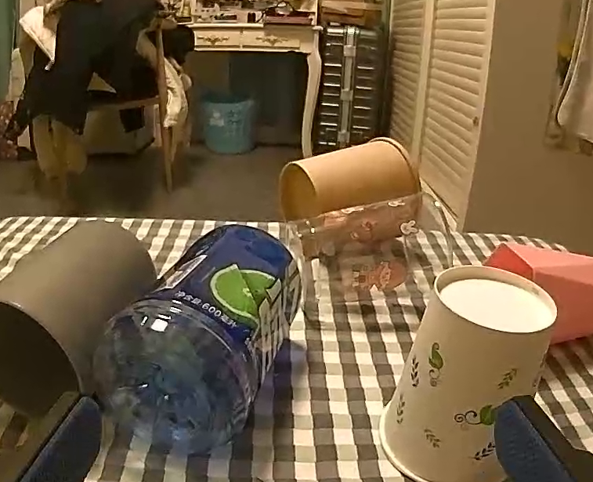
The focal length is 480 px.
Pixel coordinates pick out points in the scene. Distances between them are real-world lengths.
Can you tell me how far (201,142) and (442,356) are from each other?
2599 mm

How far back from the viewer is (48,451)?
77mm

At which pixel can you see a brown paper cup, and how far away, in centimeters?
(346, 187), 35.6 centimeters

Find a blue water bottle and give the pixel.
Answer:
[205, 336]

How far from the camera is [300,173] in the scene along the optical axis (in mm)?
370

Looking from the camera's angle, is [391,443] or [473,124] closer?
[391,443]

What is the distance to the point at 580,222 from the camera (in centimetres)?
129.5

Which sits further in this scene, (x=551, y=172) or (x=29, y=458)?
(x=551, y=172)

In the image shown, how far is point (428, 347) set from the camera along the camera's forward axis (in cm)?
18.2

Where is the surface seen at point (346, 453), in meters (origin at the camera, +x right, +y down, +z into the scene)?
(0.023, 0.096, 0.204)

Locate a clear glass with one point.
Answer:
(362, 258)

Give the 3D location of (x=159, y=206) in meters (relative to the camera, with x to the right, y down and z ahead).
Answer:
(-0.540, -0.138, 1.854)

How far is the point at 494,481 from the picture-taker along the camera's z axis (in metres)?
0.181

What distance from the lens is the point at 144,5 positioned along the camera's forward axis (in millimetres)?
1473

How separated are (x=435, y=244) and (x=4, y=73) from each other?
10.468 feet

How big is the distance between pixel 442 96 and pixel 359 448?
5.356 ft

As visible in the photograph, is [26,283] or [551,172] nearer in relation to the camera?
[26,283]

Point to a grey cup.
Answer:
(48, 313)

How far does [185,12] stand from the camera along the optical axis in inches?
88.79

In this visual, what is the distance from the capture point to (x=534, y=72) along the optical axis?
1116mm

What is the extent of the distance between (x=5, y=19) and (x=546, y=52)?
304.8 centimetres
